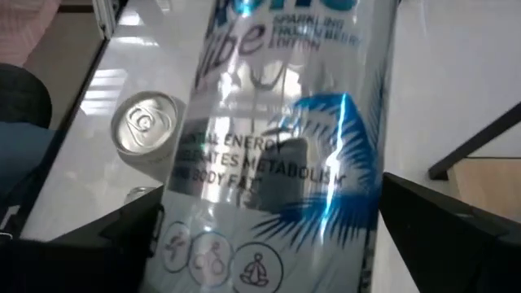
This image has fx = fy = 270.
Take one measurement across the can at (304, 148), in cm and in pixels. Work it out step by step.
Actual span ≈ 5.7 cm
Edge pixels: (180, 137), (382, 155)
Apparent span = √((382 - 180)² + (155 - 137)²) = 203 px
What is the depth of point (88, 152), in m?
0.343
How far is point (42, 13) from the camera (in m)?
1.776
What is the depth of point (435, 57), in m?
0.329
